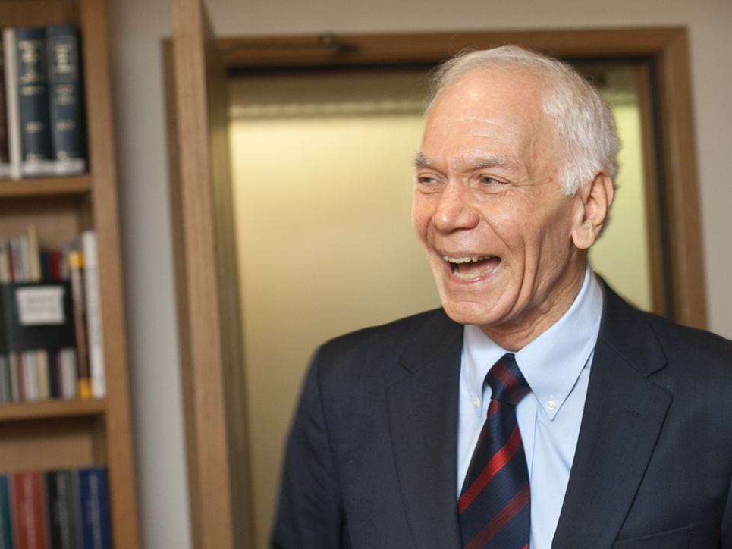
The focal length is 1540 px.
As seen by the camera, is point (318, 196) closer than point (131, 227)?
No

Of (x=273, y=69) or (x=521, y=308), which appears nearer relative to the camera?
(x=521, y=308)

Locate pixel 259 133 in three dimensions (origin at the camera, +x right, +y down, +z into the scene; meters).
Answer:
(-0.33, -0.45, 5.02)

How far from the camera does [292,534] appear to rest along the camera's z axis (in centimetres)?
199

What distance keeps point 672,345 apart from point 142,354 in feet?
7.39

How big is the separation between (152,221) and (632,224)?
4.76ft

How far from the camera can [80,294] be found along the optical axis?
3806mm

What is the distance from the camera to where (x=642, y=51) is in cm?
416

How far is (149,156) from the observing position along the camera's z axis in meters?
3.99

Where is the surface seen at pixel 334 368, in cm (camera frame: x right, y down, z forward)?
(-4, 12, 202)

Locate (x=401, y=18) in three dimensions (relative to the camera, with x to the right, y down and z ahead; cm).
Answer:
(10, -66, 409)

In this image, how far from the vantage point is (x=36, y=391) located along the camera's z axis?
12.4ft

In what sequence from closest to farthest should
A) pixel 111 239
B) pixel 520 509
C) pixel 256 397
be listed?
pixel 520 509, pixel 111 239, pixel 256 397

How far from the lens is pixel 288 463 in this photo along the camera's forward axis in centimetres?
201

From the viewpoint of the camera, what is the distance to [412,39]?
4056 millimetres

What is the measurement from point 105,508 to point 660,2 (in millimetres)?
1965

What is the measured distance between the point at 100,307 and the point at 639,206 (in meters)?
1.64

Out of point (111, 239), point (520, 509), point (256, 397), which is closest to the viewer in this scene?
point (520, 509)

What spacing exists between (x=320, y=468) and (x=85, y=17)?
2072 millimetres

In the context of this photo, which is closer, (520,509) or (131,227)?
(520,509)

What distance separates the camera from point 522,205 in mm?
1883

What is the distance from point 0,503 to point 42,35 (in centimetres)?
112

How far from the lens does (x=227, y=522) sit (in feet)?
8.74
